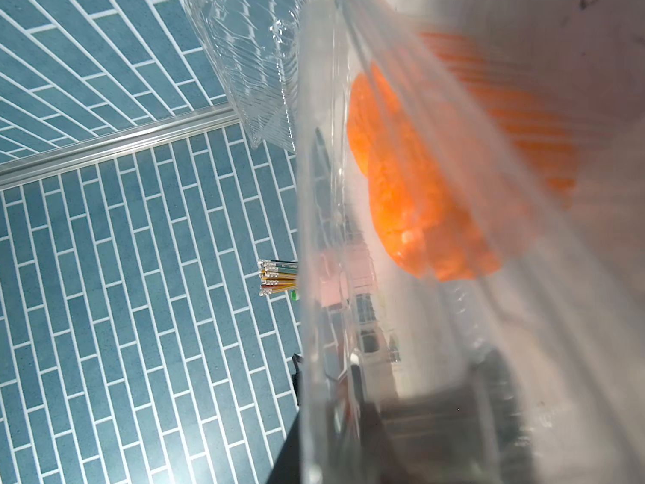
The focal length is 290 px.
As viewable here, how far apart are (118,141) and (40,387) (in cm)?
50.6

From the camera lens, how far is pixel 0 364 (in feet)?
1.984

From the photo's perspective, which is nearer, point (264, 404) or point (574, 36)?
point (574, 36)

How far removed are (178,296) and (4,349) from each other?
36.7 centimetres

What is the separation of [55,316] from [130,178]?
12.28 inches

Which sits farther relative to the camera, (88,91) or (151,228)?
(151,228)

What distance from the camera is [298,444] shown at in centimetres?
7.3

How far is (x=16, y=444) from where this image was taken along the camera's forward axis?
588 millimetres

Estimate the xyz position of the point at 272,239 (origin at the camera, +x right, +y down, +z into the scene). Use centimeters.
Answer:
(-11.0, -0.3, 64.2)

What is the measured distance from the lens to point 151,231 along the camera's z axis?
0.639 meters

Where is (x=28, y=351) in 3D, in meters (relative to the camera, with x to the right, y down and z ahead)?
(-0.615, 0.213, 0.608)

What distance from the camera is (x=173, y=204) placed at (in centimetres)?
64.6

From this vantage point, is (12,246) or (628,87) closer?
(628,87)

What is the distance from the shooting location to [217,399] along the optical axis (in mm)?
604

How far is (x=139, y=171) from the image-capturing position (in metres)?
0.652

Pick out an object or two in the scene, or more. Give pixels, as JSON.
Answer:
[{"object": "blurred oranges", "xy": [413, 199]}]

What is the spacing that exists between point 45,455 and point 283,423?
0.486m

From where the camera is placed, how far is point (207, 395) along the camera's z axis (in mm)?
605
